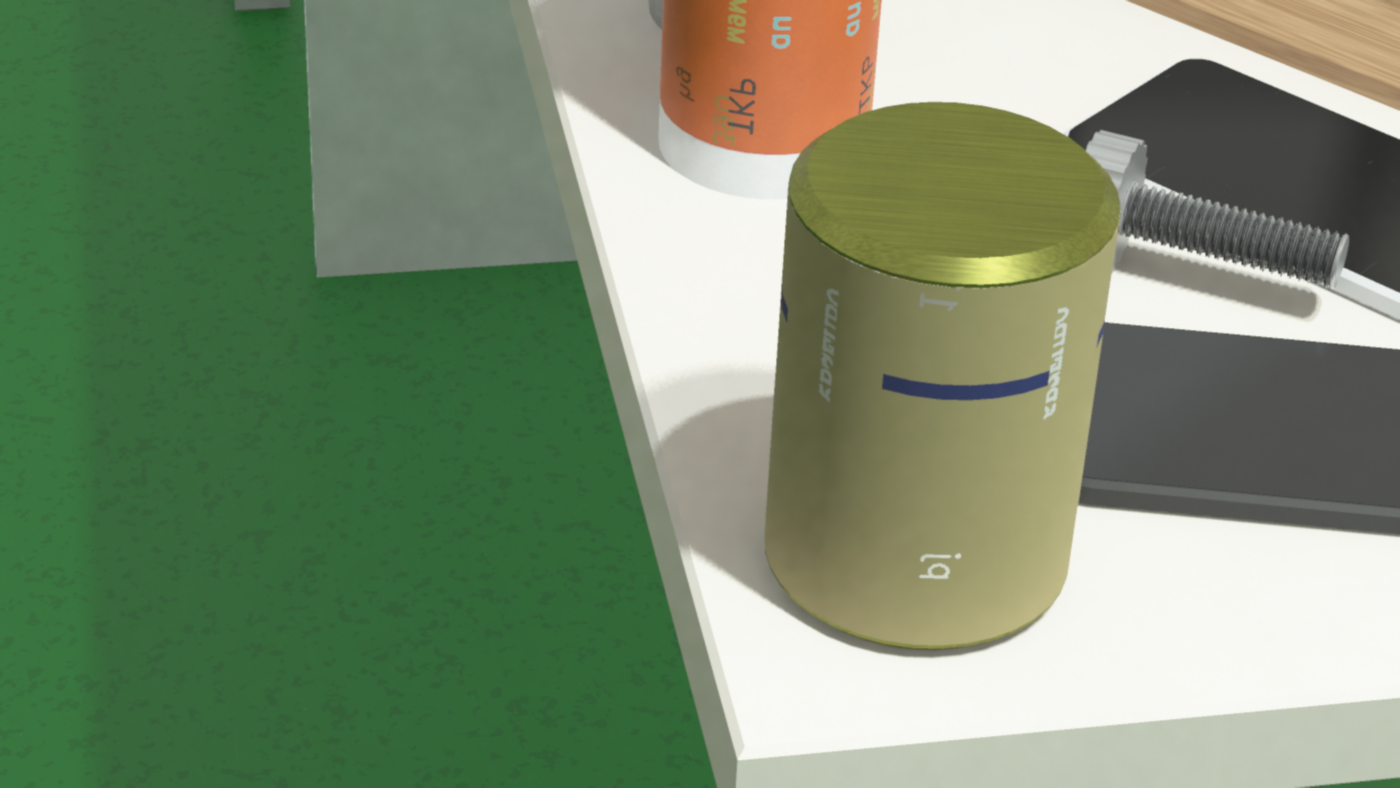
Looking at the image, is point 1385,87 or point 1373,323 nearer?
point 1373,323

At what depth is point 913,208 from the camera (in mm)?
645

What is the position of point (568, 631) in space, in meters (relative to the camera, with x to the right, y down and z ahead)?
(-0.092, 0.166, 2.068)

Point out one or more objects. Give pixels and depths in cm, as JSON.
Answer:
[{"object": "can", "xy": [936, 371], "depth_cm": 64.2}]

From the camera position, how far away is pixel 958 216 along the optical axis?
0.643 meters

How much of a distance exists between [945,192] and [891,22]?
30.0cm

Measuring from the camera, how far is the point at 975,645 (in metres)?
0.696

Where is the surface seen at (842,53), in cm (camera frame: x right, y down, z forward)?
(4.0, -9.6, 83.2)

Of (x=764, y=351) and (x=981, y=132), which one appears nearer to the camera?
(x=981, y=132)

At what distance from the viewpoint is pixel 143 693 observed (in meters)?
1.998

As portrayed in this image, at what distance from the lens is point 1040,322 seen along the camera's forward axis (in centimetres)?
64.0

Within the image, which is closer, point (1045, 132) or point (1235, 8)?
point (1045, 132)

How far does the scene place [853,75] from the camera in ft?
2.757

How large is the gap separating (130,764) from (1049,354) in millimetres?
1394

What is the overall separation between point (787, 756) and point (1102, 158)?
0.223m

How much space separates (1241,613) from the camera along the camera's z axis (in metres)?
0.710

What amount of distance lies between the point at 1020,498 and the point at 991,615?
3.3 cm

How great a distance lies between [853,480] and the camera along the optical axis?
667mm
